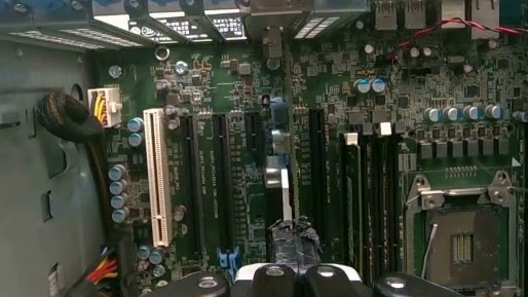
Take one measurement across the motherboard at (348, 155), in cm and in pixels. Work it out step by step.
Physical size: about 27.6 cm
Opposite edges: (109, 157), (527, 154)
Size in the image = sqrt((527 - 109)^2 + (157 - 154)^2) = 418 px
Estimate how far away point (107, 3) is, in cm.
14.2
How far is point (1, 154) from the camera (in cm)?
16.9
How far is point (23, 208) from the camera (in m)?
0.18
